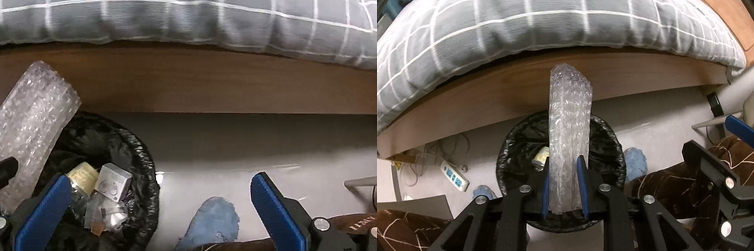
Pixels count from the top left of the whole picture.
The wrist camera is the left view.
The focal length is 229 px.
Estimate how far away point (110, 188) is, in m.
0.502
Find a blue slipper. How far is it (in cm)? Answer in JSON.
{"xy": [209, 224], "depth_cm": 49.5}
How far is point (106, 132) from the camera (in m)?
0.372
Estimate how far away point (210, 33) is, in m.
0.179
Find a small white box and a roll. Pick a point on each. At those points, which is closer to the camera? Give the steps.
Small white box: at (115, 183), depth ≈ 50.1 cm
Roll: at (27, 139), depth ≈ 17.0 cm
Comparison: 17.0 < 50.1
Answer: roll
